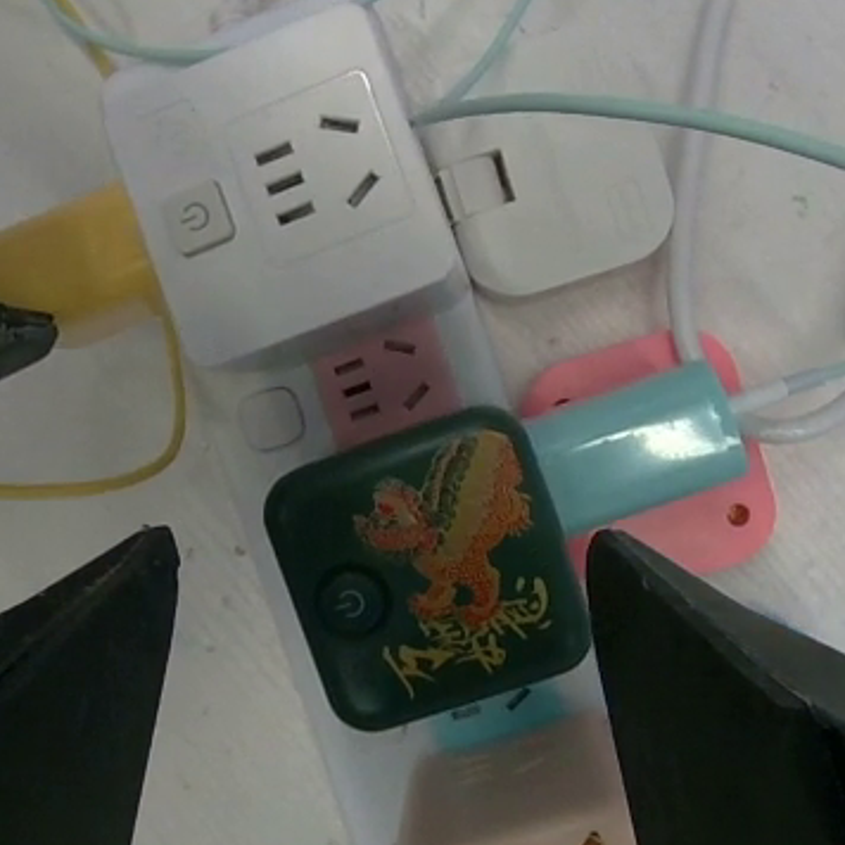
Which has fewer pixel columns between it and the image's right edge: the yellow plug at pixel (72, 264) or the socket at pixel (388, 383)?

the socket

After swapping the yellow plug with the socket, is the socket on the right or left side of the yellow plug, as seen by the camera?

left

